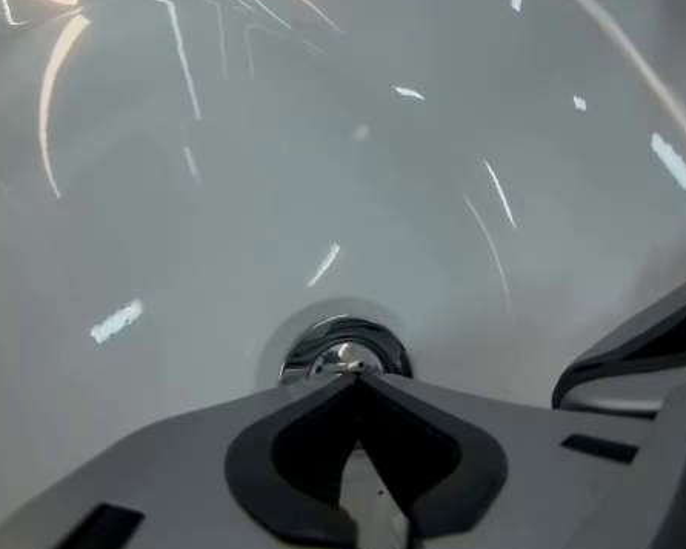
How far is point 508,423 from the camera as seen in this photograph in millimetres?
53

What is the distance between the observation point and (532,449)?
0.137ft

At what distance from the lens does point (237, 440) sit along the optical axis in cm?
5.5

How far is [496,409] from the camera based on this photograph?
0.06 m

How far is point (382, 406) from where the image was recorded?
3.49 inches

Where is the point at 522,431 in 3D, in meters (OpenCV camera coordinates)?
(0.049, 0.045, 0.048)

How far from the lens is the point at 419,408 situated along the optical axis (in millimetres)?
74

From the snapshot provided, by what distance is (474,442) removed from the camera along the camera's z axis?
4.9 centimetres

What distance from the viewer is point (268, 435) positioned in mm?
57

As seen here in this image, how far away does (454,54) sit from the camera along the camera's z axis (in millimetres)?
121
